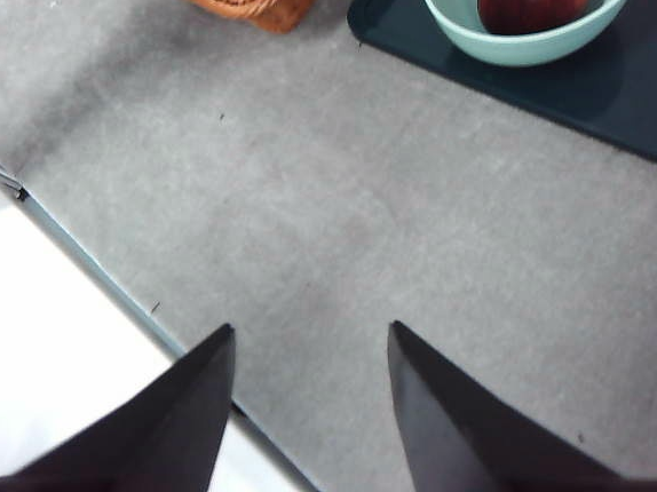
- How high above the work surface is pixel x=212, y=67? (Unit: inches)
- Its height is 0.0 inches.
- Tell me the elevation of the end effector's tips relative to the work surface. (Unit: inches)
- The drop is 7.3 inches.
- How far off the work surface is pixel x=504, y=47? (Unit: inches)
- It's 2.0 inches up.
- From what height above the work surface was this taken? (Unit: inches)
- It's 11.9 inches up.
